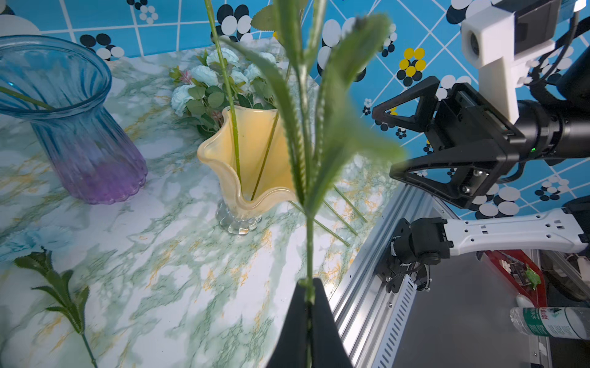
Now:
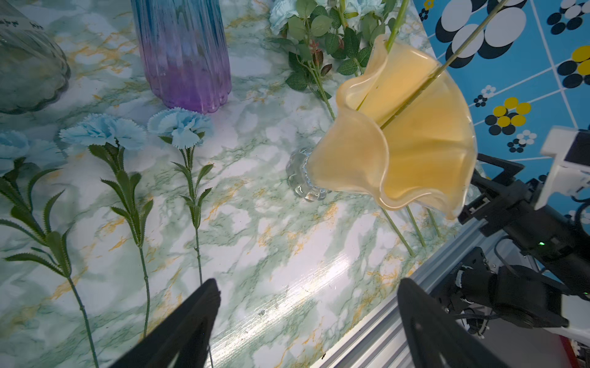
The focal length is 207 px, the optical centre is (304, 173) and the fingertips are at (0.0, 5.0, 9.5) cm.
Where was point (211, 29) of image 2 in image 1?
[109, 135]
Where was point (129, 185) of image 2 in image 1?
[62, 282]
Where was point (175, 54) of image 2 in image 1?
[82, 163]
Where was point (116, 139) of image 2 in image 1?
[42, 246]
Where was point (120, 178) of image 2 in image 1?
[51, 279]
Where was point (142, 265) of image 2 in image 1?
[88, 352]
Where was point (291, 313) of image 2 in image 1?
[250, 338]
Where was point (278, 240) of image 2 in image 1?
[222, 279]
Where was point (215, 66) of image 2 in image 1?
[127, 159]
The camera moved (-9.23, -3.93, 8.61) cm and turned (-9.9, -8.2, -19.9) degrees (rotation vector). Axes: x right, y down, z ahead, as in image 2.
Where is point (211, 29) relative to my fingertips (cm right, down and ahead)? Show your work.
Same point in image 1: (109, 135)
Lens distortion: small
With the camera's turn undone = (109, 135) rotated by (9.9, 8.2, 19.9) degrees = (175, 45)
Shift in x = 175 − 211 = -36 px
Pixels from centre = 175 − 304 = -129 px
Depth = (focal length × move right − pixels from centre × move ahead) / shift = (207 × (-9.23) − (-129) × 8.61) / (-36) = (-1910.61 − (-1110.69)) / (-36) = -799.92 / (-36) = 22.2 cm
Right of the camera ≈ -10.1 cm
Down from the camera ≈ -14.5 cm
Offset = (right, down, depth) − fingertips = (-10.1, -14.5, 22.2) − (0.0, 5.0, 9.5) = (-10.1, -19.5, 12.7) cm
Between the fingers? no
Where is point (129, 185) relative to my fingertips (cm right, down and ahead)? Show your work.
Same point in image 1: (62, 282)
Lens distortion: small, but non-square pixels can throw off triangulation
Depth ≈ 24.4 cm
Right of the camera ≈ -20.8 cm
Down from the camera ≈ 1.4 cm
Offset = (right, down, depth) − fingertips = (-20.8, 1.4, 24.4) − (0.0, 5.0, 9.5) = (-20.8, -3.6, 14.9) cm
Between the fingers? no
